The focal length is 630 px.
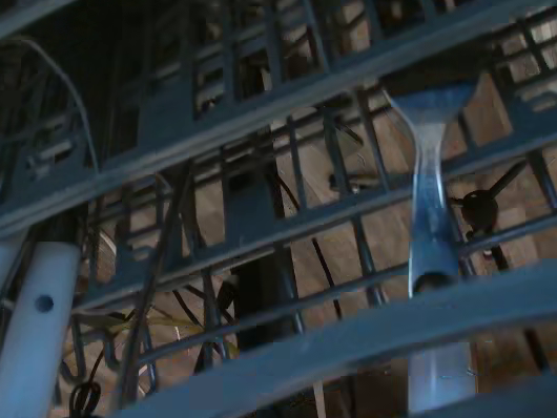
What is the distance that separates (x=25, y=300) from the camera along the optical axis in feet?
0.60

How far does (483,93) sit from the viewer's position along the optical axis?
1247 millimetres

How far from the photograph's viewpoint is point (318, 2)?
14.5 cm

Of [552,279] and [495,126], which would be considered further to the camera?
[495,126]

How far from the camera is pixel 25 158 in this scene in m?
0.17

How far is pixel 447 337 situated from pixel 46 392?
0.13m

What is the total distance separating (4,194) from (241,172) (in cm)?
6.6

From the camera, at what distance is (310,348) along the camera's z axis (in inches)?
3.62

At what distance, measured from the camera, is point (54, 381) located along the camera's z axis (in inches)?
7.12

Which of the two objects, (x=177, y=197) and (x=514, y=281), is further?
(x=177, y=197)

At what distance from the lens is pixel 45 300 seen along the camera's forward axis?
0.18 meters

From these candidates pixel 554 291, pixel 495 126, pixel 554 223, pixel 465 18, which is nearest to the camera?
pixel 554 291

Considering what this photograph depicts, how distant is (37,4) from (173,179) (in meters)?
0.07

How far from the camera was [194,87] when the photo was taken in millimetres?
157

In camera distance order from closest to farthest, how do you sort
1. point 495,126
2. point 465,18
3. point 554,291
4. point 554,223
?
point 554,291, point 465,18, point 554,223, point 495,126

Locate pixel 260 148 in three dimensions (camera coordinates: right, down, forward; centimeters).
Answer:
(-0.6, -1.9, 19.5)

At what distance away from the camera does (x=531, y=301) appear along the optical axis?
82 millimetres

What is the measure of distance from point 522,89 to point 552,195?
35mm

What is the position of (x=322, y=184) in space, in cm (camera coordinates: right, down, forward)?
(9.9, -5.6, 142.2)

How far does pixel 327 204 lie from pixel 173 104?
49 mm

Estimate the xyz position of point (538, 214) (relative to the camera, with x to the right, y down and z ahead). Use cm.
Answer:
(64.2, 1.4, 154.5)

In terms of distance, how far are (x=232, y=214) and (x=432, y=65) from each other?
0.07 metres

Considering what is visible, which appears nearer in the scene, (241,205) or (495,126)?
(241,205)
